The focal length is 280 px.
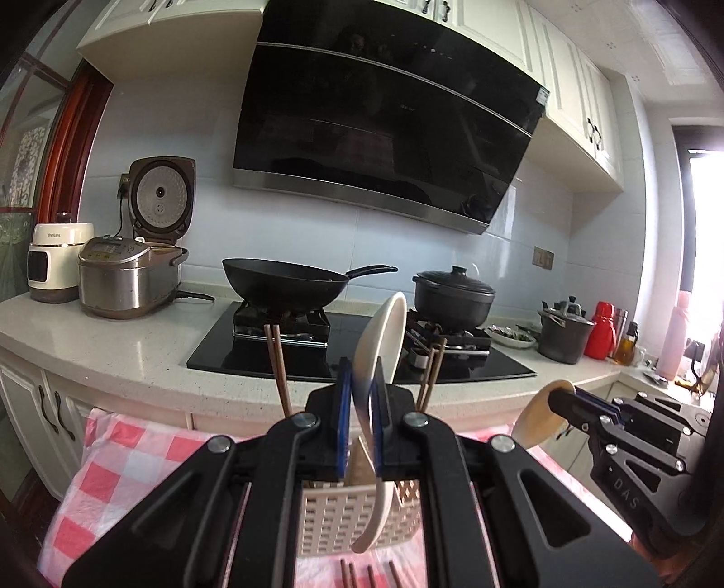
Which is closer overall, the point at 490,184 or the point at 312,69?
the point at 312,69

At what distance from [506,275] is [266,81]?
1.215 meters

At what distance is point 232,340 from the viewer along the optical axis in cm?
54.0

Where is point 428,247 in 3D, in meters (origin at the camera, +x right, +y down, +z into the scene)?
(0.258, -0.192, 1.044)

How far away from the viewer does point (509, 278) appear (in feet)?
3.894

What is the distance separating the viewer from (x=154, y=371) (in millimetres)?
354

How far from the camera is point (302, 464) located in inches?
2.53

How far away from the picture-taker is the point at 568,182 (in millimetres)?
1120

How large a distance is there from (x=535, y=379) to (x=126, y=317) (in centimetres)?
102.2

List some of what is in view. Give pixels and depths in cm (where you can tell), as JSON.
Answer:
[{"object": "white slotted basket", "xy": [349, 516], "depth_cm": 19.7}, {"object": "black wok", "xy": [285, 283], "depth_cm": 53.0}, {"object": "black pot", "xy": [453, 299], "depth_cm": 67.9}, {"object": "white ceramic spoon", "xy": [381, 330], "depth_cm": 11.5}, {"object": "counter", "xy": [113, 344]}]

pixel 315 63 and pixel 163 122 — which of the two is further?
pixel 163 122

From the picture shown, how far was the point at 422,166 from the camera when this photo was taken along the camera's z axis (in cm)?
78.8

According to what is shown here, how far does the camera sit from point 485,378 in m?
0.573

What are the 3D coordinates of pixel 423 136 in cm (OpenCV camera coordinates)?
(18.6, -48.0, 72.0)

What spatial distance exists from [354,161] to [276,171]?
23.4cm

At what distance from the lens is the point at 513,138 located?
72.3 centimetres

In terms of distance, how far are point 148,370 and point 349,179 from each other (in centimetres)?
72.3
